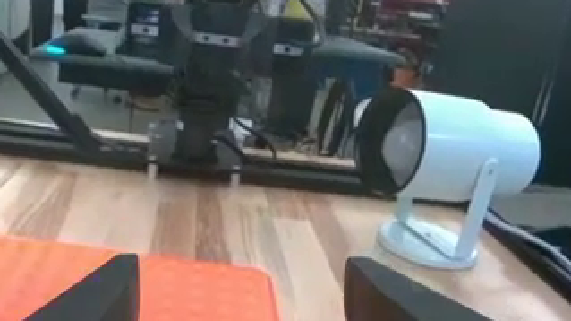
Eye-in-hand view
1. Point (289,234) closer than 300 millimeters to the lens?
no
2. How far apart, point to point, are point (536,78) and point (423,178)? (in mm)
3884
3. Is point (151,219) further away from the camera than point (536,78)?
no
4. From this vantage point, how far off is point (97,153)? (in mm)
731
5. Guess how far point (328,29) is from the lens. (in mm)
1658
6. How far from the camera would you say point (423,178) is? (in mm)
560
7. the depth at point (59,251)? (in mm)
364
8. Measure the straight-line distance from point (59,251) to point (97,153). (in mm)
385
